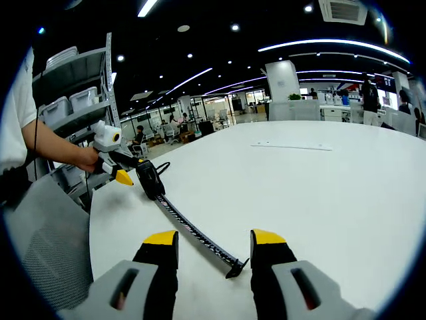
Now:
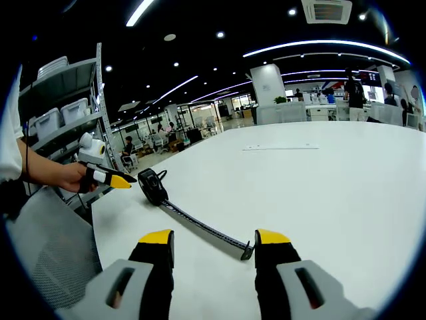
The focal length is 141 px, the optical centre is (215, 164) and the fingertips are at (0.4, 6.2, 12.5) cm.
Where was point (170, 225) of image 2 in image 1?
[160, 223]
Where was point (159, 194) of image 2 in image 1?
[155, 188]
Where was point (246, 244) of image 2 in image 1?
[235, 258]
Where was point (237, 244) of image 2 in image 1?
[225, 257]
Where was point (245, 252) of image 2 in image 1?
[233, 269]
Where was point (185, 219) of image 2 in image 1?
[176, 218]
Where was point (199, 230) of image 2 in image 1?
[188, 232]
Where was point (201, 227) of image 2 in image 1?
[190, 229]
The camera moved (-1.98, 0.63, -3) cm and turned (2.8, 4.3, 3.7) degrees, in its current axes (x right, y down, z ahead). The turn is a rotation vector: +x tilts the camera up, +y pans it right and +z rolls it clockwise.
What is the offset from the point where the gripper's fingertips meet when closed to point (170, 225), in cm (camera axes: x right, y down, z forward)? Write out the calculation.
In image 1: (160, 223)
Lens distortion: significant, but it mostly cancels in the depth
Corrected for the turn = (160, 223) rotated by (-2.8, -4.3, -3.7) degrees = (150, 237)
Shift in x = 150 - 170 = -20 px
Pixels from centre = 150 - 215 = -65 px
Depth = (focal length × move right - pixels from centre × move ahead) / shift = (141 × (-1.98) - (-65) × (-3)) / (-20) = (-279.18 - 195) / (-20) = -474.18 / (-20) = 23.7 cm
Right of the camera ≈ -8.4 cm
Down from the camera ≈ 11.3 cm
Offset = (right, down, depth) - fingertips = (-8.4, 11.3, 23.7) - (0.4, 6.2, 12.5) = (-8.8, 5.1, 11.2) cm
Between the fingers? no
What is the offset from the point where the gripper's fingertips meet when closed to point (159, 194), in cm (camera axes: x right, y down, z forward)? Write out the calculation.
In image 1: (155, 188)
Lens distortion: small
Corrected for the turn = (155, 188) rotated by (-2.8, -4.3, -3.7) degrees = (143, 201)
Shift in x = 143 - 159 = -16 px
Pixels from centre = 143 - 215 = -72 px
Depth = (focal length × move right - pixels from centre × move ahead) / shift = (141 × (-1.98) - (-72) × (-3)) / (-16) = (-279.18 - 216) / (-16) = -495.18 / (-16) = 30.9 cm
Right of the camera ≈ -13.1 cm
Down from the camera ≈ 6.9 cm
Offset = (right, down, depth) - fingertips = (-13.1, 6.9, 30.9) - (0.4, 6.2, 12.5) = (-13.5, 0.7, 18.4) cm
Between the fingers? no
